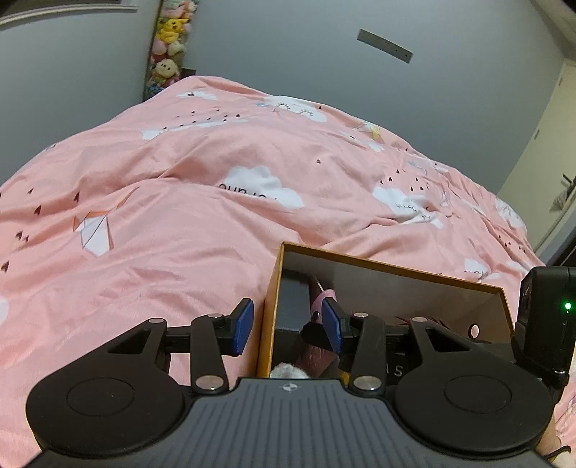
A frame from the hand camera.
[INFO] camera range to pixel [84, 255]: 253 millimetres
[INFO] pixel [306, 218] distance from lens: 434 millimetres
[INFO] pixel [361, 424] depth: 47 millimetres
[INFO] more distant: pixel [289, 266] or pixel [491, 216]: Pixel [491, 216]
